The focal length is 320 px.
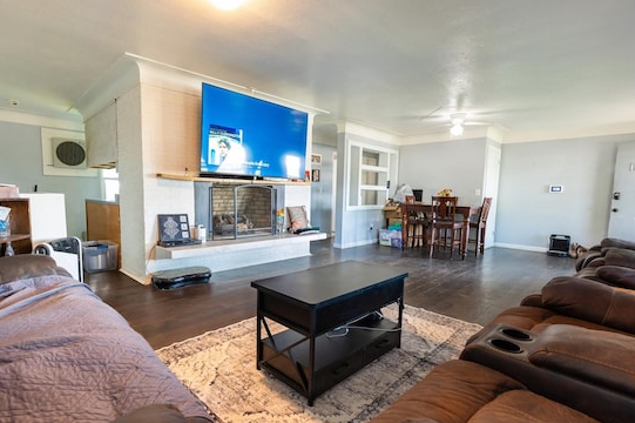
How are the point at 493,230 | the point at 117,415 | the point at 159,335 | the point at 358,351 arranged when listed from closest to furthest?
1. the point at 117,415
2. the point at 358,351
3. the point at 159,335
4. the point at 493,230

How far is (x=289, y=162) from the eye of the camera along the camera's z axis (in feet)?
15.8

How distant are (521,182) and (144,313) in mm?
7485

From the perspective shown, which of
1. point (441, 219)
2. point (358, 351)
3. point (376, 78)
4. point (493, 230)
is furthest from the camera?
point (493, 230)

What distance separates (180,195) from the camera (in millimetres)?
3909

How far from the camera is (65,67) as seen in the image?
346 centimetres

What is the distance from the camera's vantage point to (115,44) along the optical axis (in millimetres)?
2968

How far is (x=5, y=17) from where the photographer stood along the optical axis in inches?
96.3

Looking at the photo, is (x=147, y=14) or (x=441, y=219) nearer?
(x=147, y=14)

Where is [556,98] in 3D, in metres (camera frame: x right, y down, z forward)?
(3.28, -1.54, 4.69)

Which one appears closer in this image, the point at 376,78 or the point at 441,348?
the point at 441,348

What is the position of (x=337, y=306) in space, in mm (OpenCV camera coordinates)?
(112, 568, 1864)

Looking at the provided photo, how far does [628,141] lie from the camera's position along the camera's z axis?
6.06 metres

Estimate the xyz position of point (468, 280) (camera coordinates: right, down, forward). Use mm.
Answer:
(1986, 926, 4289)

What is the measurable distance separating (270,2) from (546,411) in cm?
273

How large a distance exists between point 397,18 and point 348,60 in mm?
854

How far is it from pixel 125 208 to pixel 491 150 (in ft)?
22.4

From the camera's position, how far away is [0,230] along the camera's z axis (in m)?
2.32

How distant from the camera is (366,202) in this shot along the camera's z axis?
726 cm

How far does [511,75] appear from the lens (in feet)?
12.6

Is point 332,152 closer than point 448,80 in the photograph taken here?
No

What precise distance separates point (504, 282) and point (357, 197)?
321 centimetres

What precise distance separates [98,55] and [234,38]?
1577 mm
